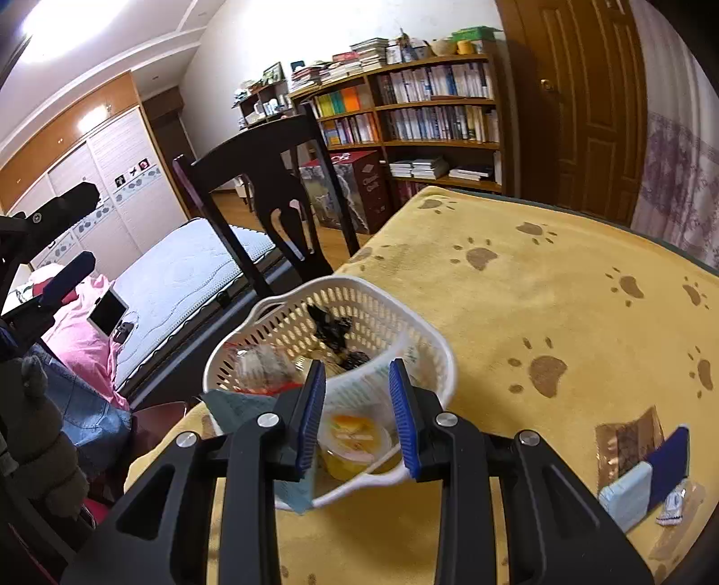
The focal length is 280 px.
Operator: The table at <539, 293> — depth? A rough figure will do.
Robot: The camera sees the table at <539, 293> at a depth of 265 mm.
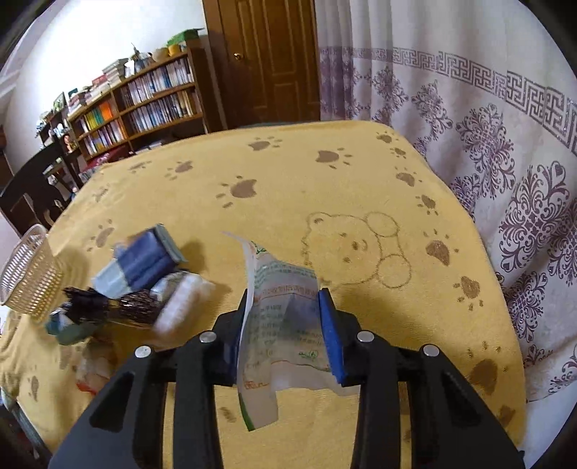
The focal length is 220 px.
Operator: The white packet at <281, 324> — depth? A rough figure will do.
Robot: The camera sees the white packet at <281, 324> at a depth of 111 mm.
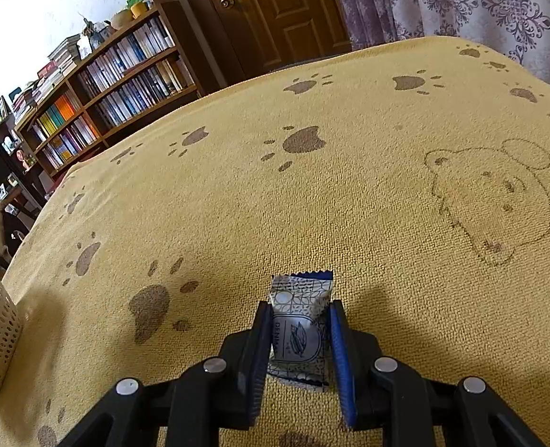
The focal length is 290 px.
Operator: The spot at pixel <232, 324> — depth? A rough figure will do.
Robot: The camera sees the spot at pixel <232, 324> at a depth of 148 mm.
